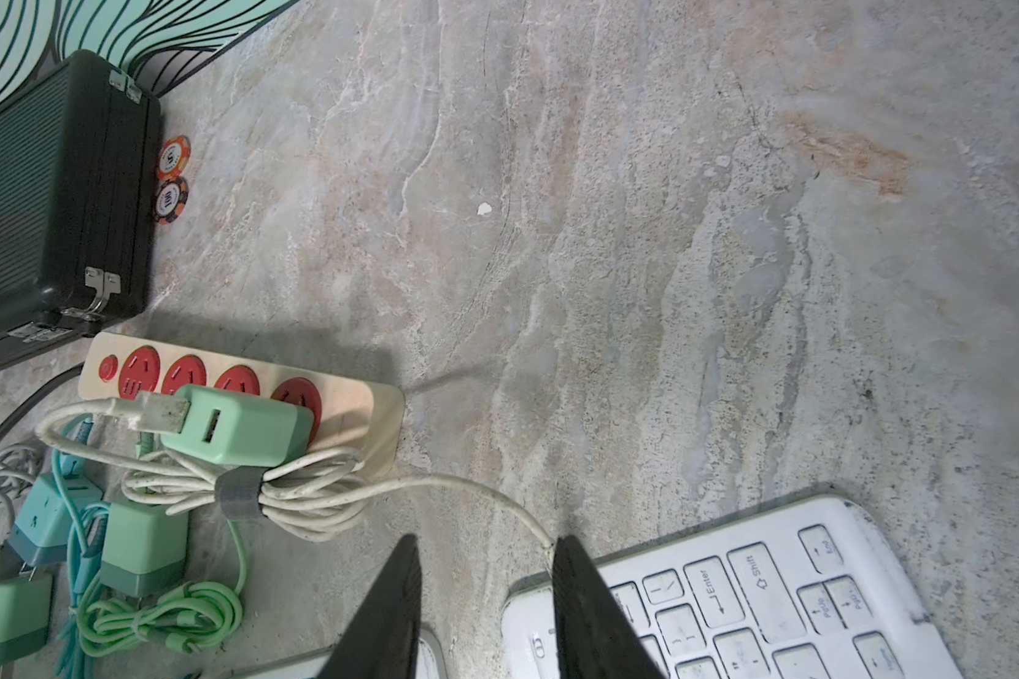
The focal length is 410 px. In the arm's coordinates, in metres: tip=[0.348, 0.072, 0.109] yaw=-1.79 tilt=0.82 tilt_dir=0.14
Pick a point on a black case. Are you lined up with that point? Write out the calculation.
Black case: pixel (18, 227)
Spot straight below the gripper: (564, 508)
Offset right in the image ~ -0.384 m
Offset up in the image ~ 0.171 m
Image right, in the arm's axes = (cos(yaw), sin(yaw)) = (cos(-1.79), sin(-1.79)) = (-0.217, -0.976)
Image up, in the arm's axes = (-sin(yaw), cos(yaw)) = (0.976, -0.217)
Move = offset right * image right + offset up * image up = -0.384 * (-0.217, -0.976) + 0.171 * (0.976, -0.217) = (0.250, 0.338) m
Target = tip + move = (0.348, 0.072) + (0.250, 0.338) = (0.598, 0.410) m
Distance to move = sqrt(0.250**2 + 0.338**2) = 0.420 m
Lined up (within 0.02 m)? 0.420 >= 0.02, so no
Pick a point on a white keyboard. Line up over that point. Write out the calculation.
White keyboard: pixel (775, 606)
Spot straight below the gripper: (564, 508)
Offset right in the image ~ 0.077 m
Offset up in the image ~ -0.028 m
Image right, in the arm's axes = (cos(yaw), sin(yaw)) = (cos(-1.79), sin(-1.79)) = (-0.217, -0.976)
Image up, in the arm's axes = (-sin(yaw), cos(yaw)) = (0.976, -0.217)
Move = offset right * image right + offset up * image up = 0.077 * (-0.217, -0.976) + (-0.028) * (0.976, -0.217) = (-0.044, -0.069) m
Target = tip + move = (0.348, 0.072) + (-0.044, -0.069) = (0.304, 0.003) m
Distance to move = sqrt((-0.044)**2 + (-0.069)**2) = 0.082 m
Lined up to begin with (within 0.02 m)? 0.082 >= 0.02, so no
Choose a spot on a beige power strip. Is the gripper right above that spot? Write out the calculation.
Beige power strip: pixel (129, 365)
Spot straight below the gripper: (564, 508)
Offset right in the image ~ -0.280 m
Offset up in the image ~ 0.074 m
Image right, in the arm's axes = (cos(yaw), sin(yaw)) = (cos(-1.79), sin(-1.79)) = (-0.217, -0.976)
Image up, in the arm's axes = (-sin(yaw), cos(yaw)) = (0.976, -0.217)
Move = offset right * image right + offset up * image up = -0.280 * (-0.217, -0.976) + 0.074 * (0.976, -0.217) = (0.133, 0.257) m
Target = tip + move = (0.348, 0.072) + (0.133, 0.257) = (0.481, 0.329) m
Distance to move = sqrt(0.133**2 + 0.257**2) = 0.289 m
Lined up (within 0.02 m)? 0.289 >= 0.02, so no
